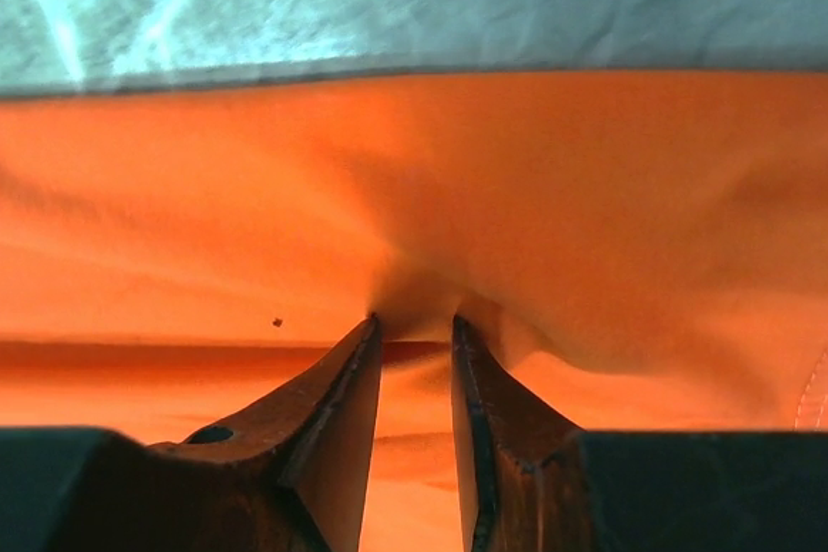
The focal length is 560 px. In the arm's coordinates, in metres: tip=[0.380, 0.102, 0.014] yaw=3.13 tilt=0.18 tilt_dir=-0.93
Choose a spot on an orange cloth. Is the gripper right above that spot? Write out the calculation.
Orange cloth: pixel (655, 241)
Spot straight below the gripper: (413, 332)
Offset right in the picture ≈ 0.054 m
Offset up in the picture ≈ 0.037 m
Picture right, in the arm's axes = (cos(yaw), sin(yaw)) = (cos(3.13), sin(3.13)) = (-1.000, 0.012)
Picture up, in the arm's axes = (-sin(yaw), cos(yaw)) = (-0.012, -1.000)
Move = offset right × picture right + offset up × picture up = 0.054 × (-1.000, 0.012) + 0.037 × (-0.012, -1.000) = (-0.054, -0.036) m
Target = tip + move = (0.380, 0.102) + (-0.054, -0.036) = (0.326, 0.066) m
Length of the move = √((-0.054)² + (-0.036)²) = 0.065 m
Lined up (within 0.02 m)? 0.065 ≥ 0.02, so no
